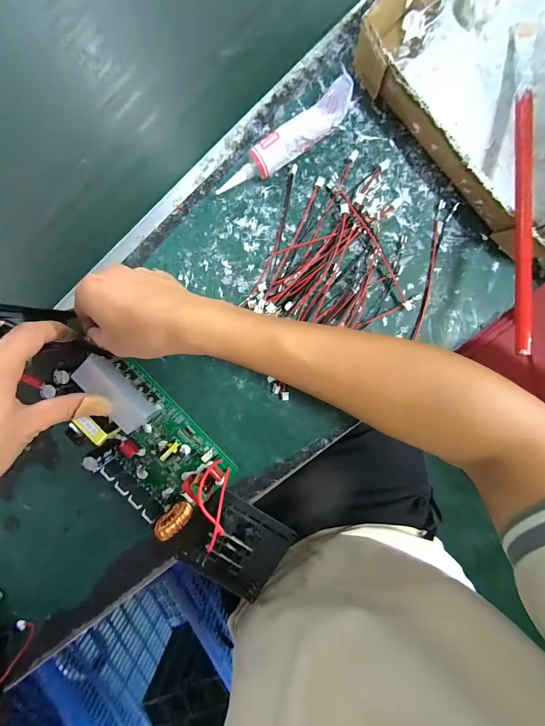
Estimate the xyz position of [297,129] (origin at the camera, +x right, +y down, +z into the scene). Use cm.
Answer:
(2.1, -19.3, 25.1)

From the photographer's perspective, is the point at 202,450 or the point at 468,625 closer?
the point at 468,625

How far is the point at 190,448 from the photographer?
1.028 ft

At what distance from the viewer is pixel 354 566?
13.42 inches

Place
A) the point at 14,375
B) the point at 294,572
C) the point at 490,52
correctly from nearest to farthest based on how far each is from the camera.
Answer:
the point at 14,375, the point at 490,52, the point at 294,572

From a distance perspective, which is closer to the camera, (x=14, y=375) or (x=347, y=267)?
(x=14, y=375)

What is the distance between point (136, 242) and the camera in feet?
0.98

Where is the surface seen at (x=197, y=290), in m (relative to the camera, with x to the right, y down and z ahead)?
(-0.073, -0.071, 0.296)

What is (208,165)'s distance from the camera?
28.2 centimetres

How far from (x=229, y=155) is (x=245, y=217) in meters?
0.06

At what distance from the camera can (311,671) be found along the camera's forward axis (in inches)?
9.13

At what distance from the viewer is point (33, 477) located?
34.1 centimetres

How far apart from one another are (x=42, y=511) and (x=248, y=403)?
281mm

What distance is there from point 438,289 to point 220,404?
236mm

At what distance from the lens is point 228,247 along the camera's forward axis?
28.8cm

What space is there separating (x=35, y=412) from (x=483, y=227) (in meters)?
0.39

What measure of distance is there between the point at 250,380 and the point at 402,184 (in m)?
0.23

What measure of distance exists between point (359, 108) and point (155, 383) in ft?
1.03

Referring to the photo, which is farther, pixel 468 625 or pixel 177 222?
pixel 177 222

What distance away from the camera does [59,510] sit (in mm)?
353

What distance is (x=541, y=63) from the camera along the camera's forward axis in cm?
25.1

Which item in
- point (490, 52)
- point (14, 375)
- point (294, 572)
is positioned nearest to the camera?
point (14, 375)

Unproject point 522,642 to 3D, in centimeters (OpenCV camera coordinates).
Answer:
(15.3, 17.1, 18.5)
